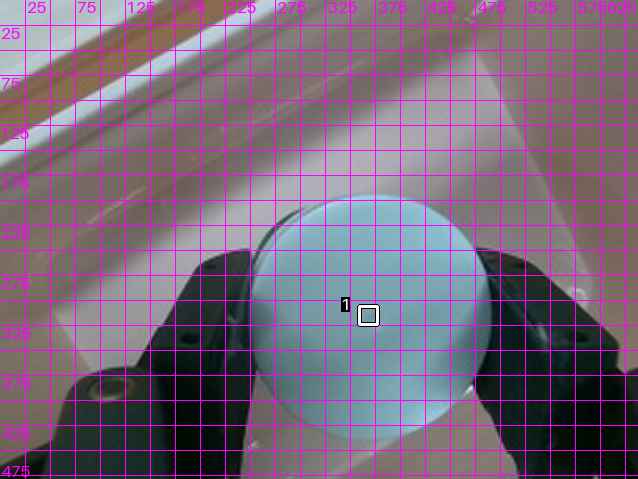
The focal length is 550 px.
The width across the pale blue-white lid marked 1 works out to 3.9 cm.
